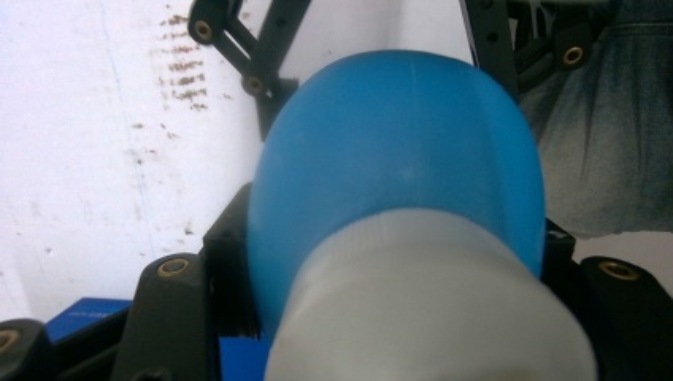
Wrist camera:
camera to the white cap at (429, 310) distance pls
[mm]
I'd say 54 millimetres.
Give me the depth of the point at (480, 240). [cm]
Approximately 6.4 centimetres.
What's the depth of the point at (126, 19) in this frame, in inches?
10.6 inches from the camera.
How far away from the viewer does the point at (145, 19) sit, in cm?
About 26.9 centimetres.
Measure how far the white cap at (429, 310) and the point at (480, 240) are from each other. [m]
Best guess: 0.018 metres.
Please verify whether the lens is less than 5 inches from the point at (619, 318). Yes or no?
yes
